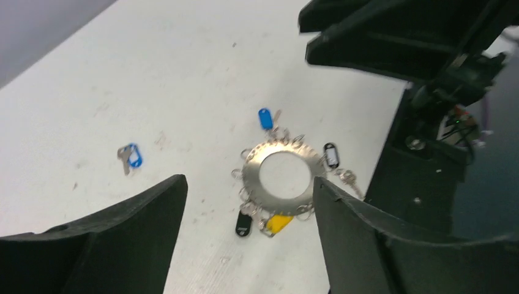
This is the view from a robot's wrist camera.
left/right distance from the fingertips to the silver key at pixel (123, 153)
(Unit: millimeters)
left 229 millimeters

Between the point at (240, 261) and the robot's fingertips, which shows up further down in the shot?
the point at (240, 261)

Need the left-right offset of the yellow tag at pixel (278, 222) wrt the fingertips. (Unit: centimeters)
right 3.5 centimeters

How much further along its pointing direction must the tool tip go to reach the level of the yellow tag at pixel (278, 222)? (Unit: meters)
0.089 meters

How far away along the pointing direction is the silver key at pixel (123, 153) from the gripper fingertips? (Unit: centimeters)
19.9 centimeters

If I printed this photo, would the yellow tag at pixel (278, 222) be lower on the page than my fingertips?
yes

